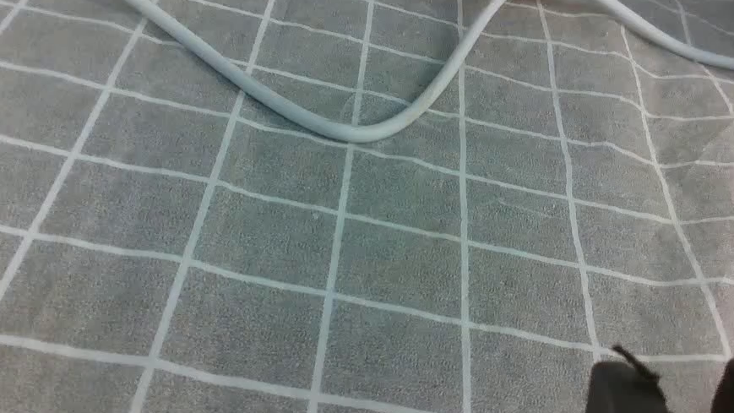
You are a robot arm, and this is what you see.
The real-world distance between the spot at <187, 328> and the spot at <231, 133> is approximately 9 cm.
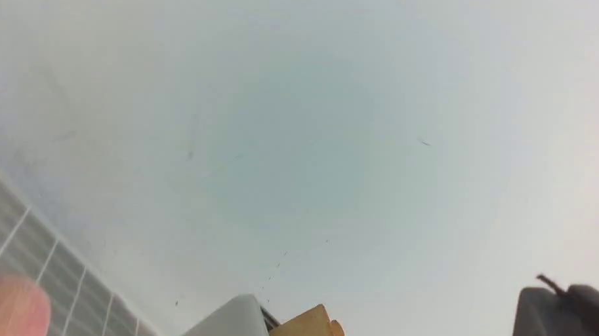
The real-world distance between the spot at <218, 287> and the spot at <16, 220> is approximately 28 cm.
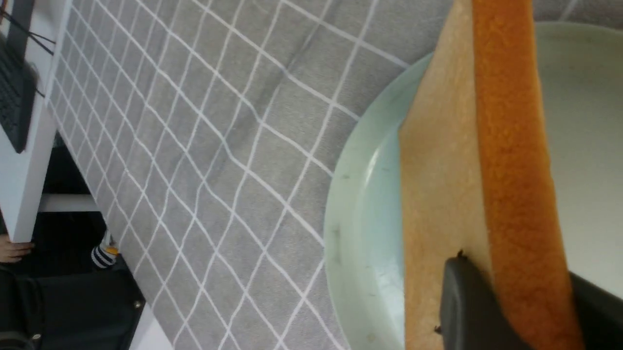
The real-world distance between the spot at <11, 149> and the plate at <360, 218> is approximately 87 cm.
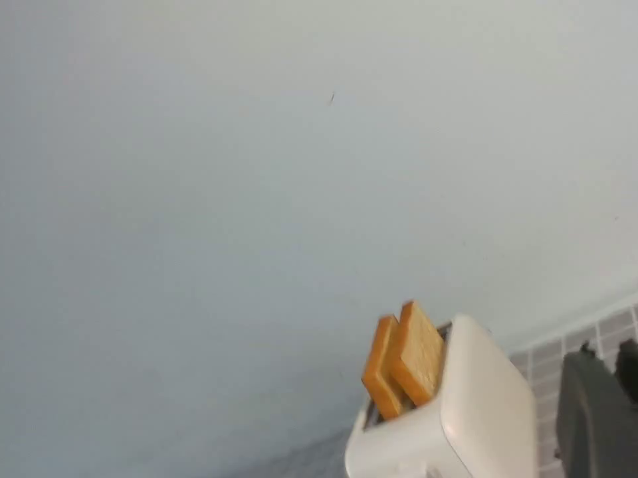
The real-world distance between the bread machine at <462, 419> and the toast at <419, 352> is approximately 8 cm.
